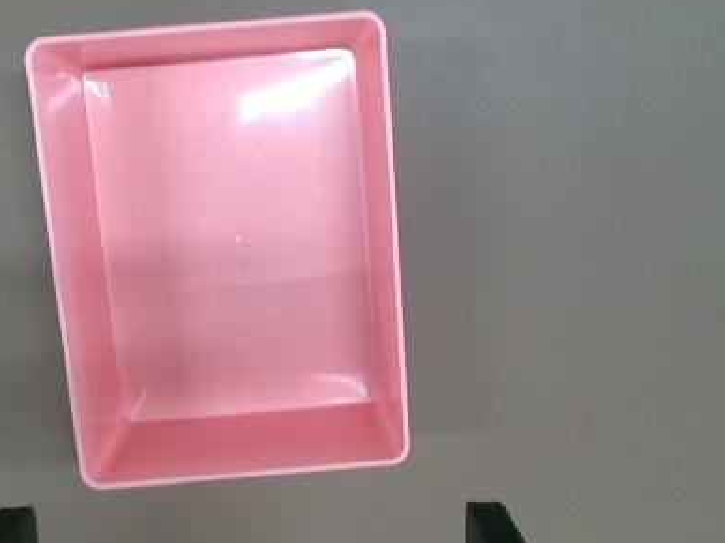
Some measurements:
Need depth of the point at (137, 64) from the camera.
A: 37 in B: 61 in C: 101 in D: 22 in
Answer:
D
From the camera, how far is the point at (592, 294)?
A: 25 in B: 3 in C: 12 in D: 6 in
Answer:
A
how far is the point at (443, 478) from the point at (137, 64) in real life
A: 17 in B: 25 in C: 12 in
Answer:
A
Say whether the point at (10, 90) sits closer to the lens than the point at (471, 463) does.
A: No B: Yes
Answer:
B
